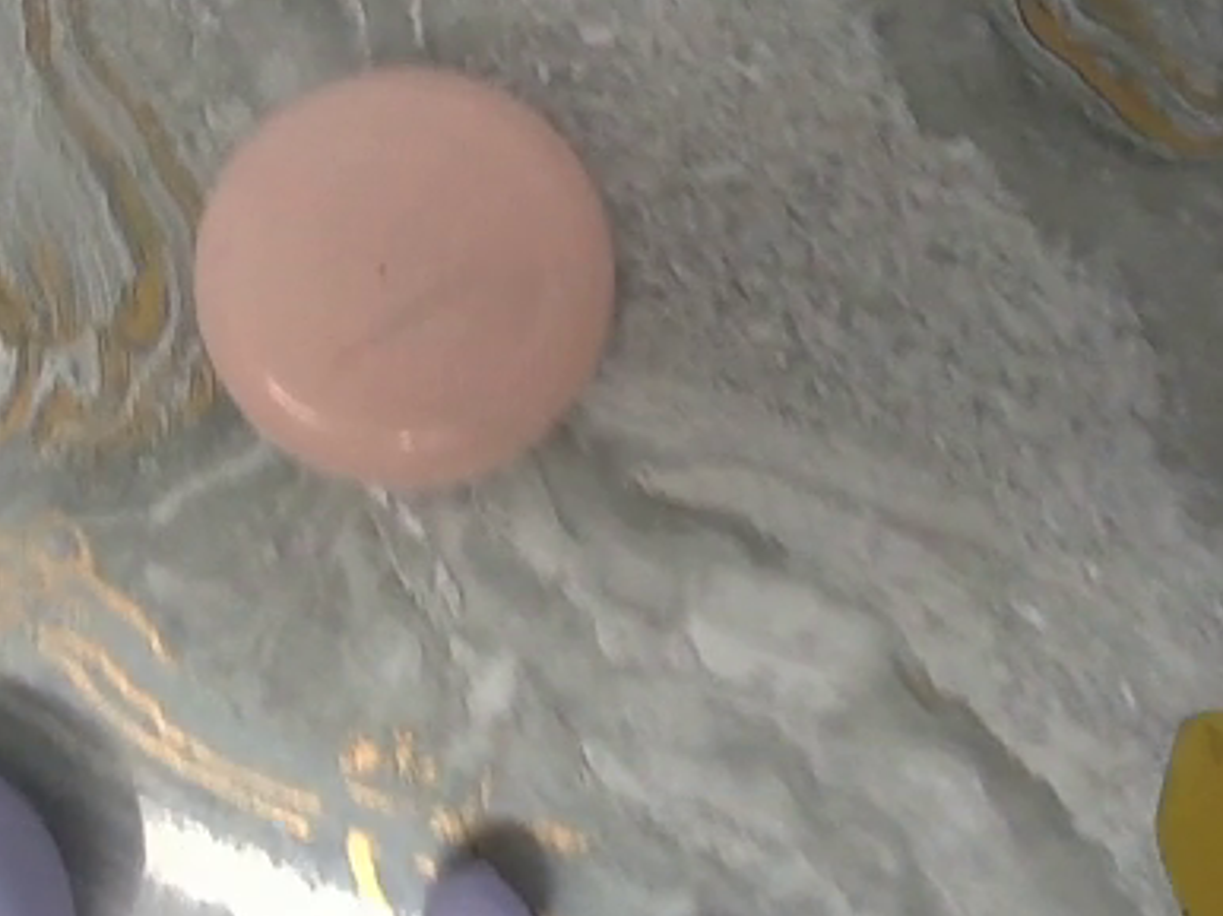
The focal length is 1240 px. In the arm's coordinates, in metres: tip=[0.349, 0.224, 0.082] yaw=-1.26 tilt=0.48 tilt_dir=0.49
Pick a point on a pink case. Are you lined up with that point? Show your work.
Pink case: pixel (407, 277)
Spot straight below the gripper: (603, 609)
Offset right in the picture ≈ -0.021 m
Offset up in the picture ≈ 0.042 m
Picture right, in the arm's axes = (cos(yaw), sin(yaw)) = (cos(-1.26), sin(-1.26)) = (0.306, -0.952)
Picture up, in the arm's axes = (-sin(yaw), cos(yaw)) = (0.952, 0.306)
Move = offset right · picture right + offset up · picture up = -0.021 · (0.306, -0.952) + 0.042 · (0.952, 0.306) = (0.034, 0.033) m
New position = tip + move = (0.349, 0.224) + (0.034, 0.033) = (0.383, 0.257) m
Length of the move = √(0.034² + 0.033²) = 0.047 m
Lined up (within 0.02 m)? 0.047 ≥ 0.02, so no
